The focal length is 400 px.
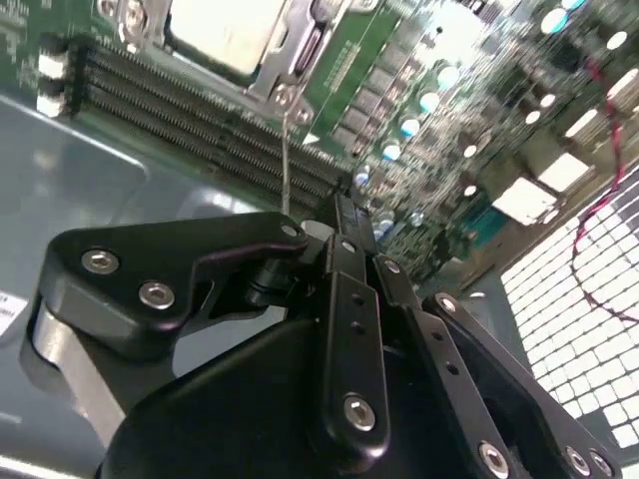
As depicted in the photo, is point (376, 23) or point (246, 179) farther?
point (246, 179)

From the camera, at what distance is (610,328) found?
0.438ft

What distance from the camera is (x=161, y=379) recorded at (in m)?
0.07

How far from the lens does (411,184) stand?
210 mm

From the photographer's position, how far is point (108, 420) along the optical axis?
0.06m

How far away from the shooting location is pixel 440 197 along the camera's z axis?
213 mm

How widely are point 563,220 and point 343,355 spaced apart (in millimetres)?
145

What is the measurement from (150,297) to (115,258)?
11 mm

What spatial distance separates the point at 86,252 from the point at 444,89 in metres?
0.16

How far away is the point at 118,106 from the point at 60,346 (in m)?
0.16

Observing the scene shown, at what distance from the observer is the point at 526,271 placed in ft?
0.59

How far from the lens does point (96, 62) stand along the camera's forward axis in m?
0.18

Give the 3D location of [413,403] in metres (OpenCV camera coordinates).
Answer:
(0.019, 0.033, 0.079)

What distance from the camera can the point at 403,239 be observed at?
0.767ft

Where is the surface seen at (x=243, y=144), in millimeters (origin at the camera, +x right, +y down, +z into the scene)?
(-39, -48, 204)

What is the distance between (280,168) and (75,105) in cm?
10.4

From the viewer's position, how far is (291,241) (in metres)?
0.11

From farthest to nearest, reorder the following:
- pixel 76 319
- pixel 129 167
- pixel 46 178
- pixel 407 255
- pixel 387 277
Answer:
pixel 407 255 > pixel 129 167 > pixel 46 178 > pixel 387 277 > pixel 76 319

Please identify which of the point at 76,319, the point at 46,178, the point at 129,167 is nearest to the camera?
the point at 76,319

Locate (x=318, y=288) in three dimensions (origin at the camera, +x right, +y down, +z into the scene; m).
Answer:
(0.000, 0.013, 0.101)

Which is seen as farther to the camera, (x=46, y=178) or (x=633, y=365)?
(x=46, y=178)

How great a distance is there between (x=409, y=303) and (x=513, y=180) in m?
0.10

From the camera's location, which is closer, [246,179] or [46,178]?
[46,178]
